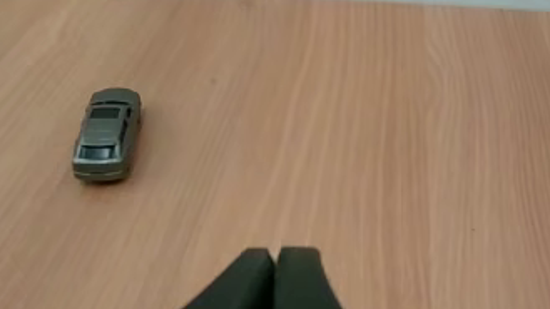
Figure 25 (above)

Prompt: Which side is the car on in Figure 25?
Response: Left.

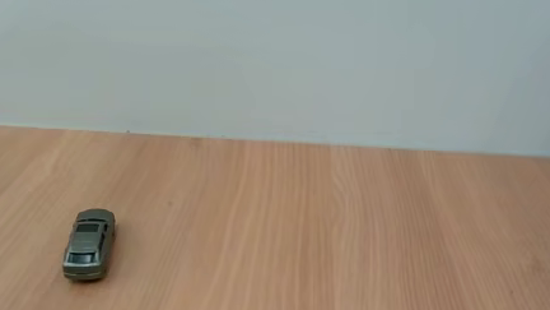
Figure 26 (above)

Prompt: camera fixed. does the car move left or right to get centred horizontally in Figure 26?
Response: Right.

